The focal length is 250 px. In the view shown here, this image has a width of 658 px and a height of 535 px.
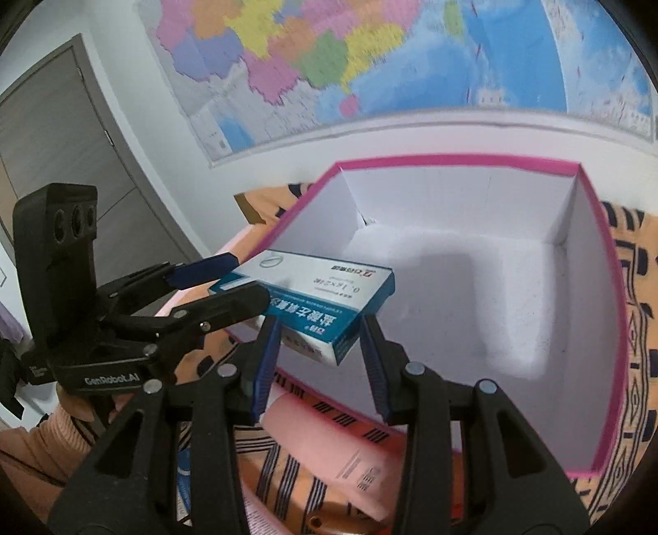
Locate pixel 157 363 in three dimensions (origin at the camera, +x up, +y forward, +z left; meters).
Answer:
(-0.042, 0.081, 0.065)

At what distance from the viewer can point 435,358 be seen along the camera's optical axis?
7.39 inches

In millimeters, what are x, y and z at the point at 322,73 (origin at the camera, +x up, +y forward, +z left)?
(249, 274, -5)

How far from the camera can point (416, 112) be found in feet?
0.80

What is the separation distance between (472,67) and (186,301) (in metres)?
0.55

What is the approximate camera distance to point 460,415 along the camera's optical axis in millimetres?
61

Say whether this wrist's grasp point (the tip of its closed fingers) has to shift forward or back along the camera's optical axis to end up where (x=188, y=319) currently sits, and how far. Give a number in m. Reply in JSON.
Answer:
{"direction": "back", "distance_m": 0.023}

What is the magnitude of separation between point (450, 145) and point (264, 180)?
41.1 cm

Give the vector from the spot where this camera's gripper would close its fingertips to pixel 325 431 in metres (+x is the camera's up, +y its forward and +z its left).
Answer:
(-0.096, 0.033, -0.004)

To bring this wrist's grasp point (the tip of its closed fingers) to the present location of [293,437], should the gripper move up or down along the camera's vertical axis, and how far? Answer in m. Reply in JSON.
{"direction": "down", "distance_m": 0.108}

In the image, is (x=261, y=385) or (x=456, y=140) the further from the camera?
(x=456, y=140)

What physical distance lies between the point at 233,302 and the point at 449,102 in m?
0.28

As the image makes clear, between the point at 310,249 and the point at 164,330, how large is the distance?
0.689ft

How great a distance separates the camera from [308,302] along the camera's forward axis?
137 millimetres

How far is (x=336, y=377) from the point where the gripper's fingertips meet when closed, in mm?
107

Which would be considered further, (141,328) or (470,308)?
(470,308)

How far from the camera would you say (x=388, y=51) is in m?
0.20

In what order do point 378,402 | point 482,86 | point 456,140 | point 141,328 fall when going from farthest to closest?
point 456,140, point 482,86, point 141,328, point 378,402

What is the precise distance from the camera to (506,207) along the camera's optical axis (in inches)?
8.20

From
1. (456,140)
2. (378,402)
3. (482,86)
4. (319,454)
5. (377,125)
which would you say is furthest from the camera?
(377,125)

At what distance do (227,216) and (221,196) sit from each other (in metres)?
0.09

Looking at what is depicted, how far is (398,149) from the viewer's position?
0.30 metres

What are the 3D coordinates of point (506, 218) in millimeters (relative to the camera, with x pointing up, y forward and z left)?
(43, 217, -202)

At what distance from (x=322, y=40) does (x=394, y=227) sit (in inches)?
10.70

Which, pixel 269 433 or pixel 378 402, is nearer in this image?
pixel 378 402

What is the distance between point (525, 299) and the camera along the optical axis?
0.582ft

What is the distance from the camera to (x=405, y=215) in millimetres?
306
